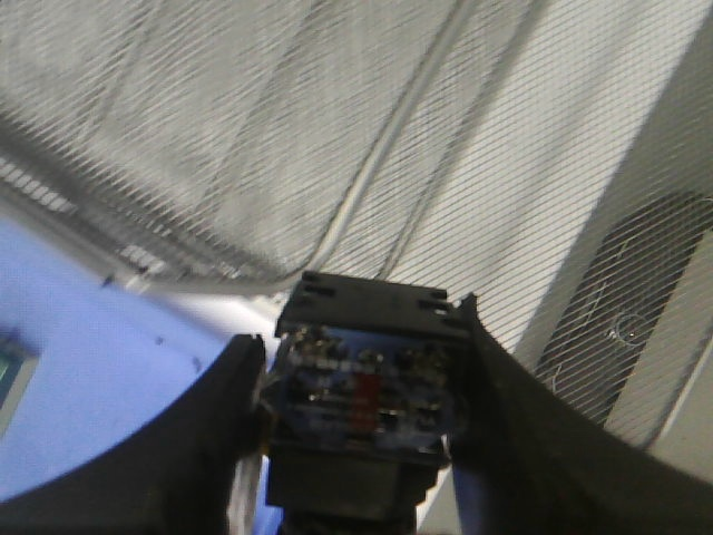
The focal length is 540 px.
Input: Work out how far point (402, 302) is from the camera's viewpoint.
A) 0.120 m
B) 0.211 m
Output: A)
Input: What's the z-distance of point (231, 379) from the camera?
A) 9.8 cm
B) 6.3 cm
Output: A)
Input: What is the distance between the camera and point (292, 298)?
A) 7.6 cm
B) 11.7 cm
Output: B)
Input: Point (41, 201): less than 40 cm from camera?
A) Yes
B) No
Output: A)
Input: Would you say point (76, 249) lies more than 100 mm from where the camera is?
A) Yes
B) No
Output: A)
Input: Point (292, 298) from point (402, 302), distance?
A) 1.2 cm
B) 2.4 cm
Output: B)
